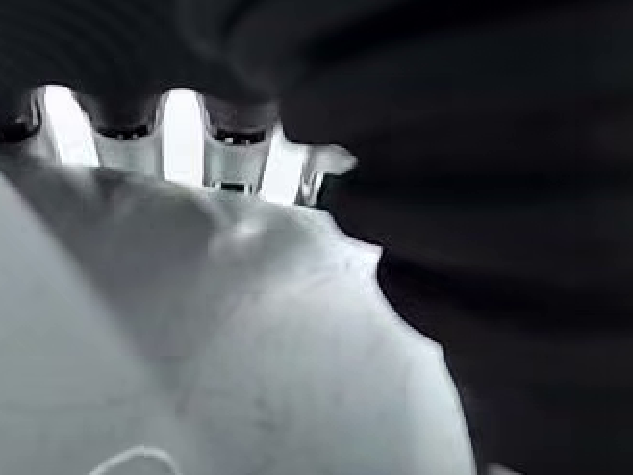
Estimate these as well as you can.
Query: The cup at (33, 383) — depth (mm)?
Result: 71 mm
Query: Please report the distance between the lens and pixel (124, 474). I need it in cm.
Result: 7.4 cm
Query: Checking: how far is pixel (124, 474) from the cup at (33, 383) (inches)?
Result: 0.7 in
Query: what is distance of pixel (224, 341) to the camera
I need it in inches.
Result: 3.4 in
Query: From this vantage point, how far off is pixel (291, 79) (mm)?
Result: 61 mm
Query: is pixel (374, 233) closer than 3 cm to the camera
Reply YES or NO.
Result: NO
